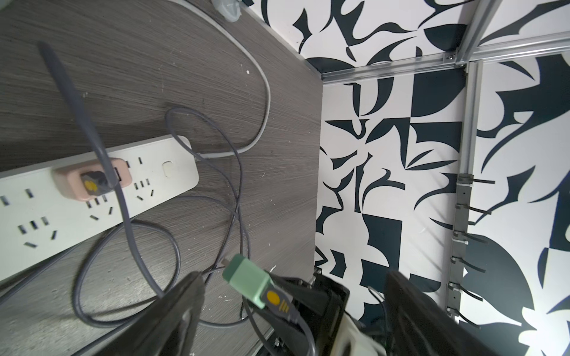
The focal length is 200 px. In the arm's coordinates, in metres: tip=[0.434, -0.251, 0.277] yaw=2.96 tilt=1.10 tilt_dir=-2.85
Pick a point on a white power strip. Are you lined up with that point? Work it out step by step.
White power strip: at (68, 224)
Spot straight below the gripper: (104, 218)
Offset right in the picture ≈ -0.025 m
Offset up in the picture ≈ 0.000 m
Picture right, in the arm's axes = (cos(yaw), sin(yaw)) = (cos(2.96), sin(2.96)) = (-0.984, 0.181)
Picture up, in the arm's axes = (-sin(yaw), cos(yaw)) = (-0.181, -0.984)
Move = offset right * picture right + offset up * picture up = -0.025 * (-0.984, 0.181) + 0.000 * (-0.181, -0.984) = (0.025, -0.005) m
New position = tip + move = (0.434, -0.251) + (0.025, -0.005) = (0.459, -0.256) m
Distance to move = sqrt(0.025^2 + (-0.005)^2) = 0.025 m
Lined up (within 0.02 m)? 0.025 >= 0.02, so no
